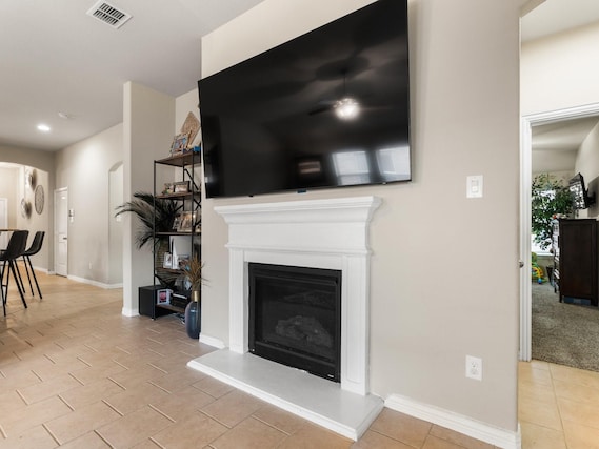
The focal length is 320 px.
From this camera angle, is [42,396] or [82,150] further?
[82,150]

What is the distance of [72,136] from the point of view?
5808 millimetres

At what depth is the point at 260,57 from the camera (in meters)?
2.25

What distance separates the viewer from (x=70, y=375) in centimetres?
223

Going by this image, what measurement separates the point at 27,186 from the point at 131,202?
6516 mm

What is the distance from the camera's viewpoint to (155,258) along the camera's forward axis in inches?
147

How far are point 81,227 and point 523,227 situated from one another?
6873 mm

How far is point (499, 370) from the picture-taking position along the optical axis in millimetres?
1532

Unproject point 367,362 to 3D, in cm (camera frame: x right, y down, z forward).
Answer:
(40, 81, 189)

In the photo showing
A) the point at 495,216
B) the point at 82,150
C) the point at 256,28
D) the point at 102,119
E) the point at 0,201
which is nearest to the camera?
the point at 495,216

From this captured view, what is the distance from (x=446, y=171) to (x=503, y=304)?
701 mm

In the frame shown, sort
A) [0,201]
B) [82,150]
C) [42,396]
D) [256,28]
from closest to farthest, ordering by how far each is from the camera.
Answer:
[42,396] → [256,28] → [82,150] → [0,201]

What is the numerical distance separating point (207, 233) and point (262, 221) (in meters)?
0.75

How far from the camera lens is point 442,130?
168 centimetres

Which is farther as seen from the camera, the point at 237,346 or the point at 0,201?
the point at 0,201

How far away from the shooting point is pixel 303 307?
7.39ft

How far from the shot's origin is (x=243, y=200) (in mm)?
2556

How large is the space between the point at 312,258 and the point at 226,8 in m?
2.02

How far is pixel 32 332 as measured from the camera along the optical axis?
3155 millimetres

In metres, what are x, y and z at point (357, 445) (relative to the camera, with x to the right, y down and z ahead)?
(0.28, 1.05, 1.53)

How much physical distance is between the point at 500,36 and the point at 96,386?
9.94 feet

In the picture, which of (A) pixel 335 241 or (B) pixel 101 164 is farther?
(B) pixel 101 164

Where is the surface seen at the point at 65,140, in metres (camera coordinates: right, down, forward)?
(-4.35, -1.57, 6.06)
